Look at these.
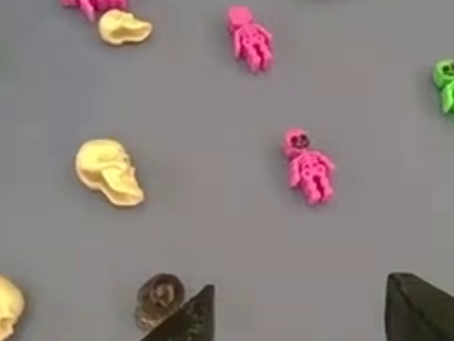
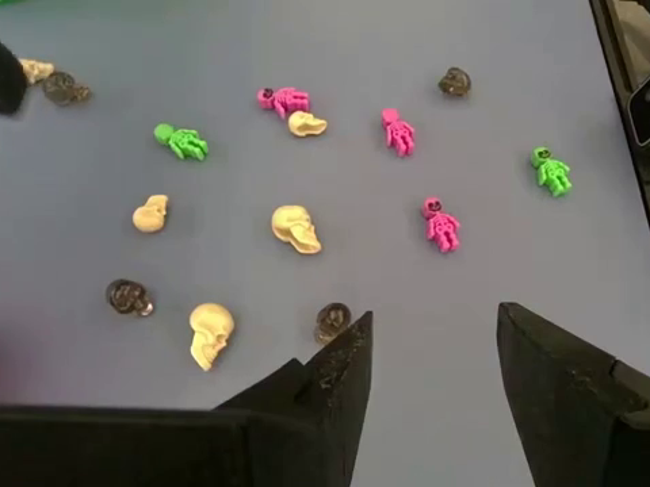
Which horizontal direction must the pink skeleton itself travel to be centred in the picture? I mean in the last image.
Left
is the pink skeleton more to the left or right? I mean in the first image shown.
Right
